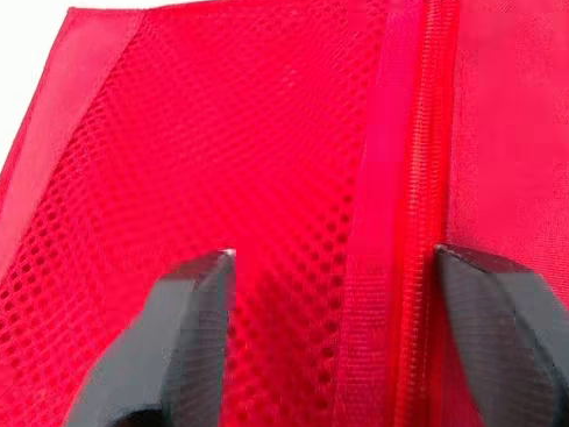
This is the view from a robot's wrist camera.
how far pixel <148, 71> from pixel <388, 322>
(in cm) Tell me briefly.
12.4 cm
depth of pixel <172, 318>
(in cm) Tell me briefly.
Estimated at 7.0 cm.
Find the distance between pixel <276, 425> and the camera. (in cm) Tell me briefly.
About 9.5 cm from the camera.
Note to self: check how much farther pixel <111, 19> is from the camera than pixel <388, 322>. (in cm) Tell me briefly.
About 9.1 cm.
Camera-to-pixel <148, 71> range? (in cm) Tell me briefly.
About 16.6 cm.
